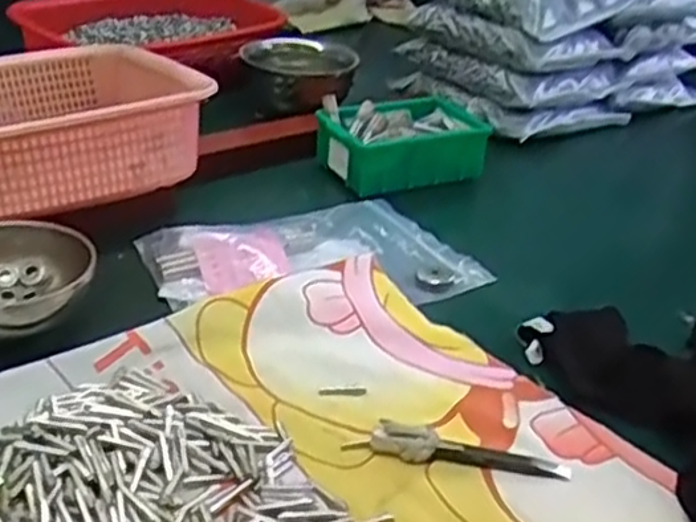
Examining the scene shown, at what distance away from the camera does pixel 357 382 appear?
53.8cm

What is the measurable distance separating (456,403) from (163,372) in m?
0.18

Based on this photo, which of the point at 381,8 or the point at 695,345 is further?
the point at 381,8

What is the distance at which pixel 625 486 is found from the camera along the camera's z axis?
1.542ft

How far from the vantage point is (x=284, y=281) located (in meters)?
0.59

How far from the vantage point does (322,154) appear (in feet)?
2.68

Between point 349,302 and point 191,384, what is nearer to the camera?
point 191,384

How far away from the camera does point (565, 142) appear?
1.01 meters

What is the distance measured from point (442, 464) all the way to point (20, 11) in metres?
0.72

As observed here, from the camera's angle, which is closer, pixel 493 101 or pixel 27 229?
pixel 27 229

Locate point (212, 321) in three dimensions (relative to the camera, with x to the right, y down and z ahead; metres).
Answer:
(-0.087, 0.039, 0.563)

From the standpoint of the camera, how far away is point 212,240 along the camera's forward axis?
652 mm

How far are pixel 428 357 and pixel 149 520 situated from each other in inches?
8.37

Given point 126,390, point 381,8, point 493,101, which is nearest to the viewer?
point 126,390

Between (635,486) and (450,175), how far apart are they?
40.3cm

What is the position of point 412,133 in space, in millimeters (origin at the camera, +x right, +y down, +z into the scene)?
(58, -114, 779)

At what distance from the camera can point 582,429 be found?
1.672 feet

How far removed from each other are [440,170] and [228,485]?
0.43m

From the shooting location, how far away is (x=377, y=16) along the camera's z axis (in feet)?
4.26

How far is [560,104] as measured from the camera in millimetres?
917

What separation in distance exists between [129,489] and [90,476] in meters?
0.02

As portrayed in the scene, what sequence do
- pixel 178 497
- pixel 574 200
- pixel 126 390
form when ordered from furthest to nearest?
pixel 574 200
pixel 126 390
pixel 178 497

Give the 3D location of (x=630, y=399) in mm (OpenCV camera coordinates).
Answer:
(168, 82, 517)
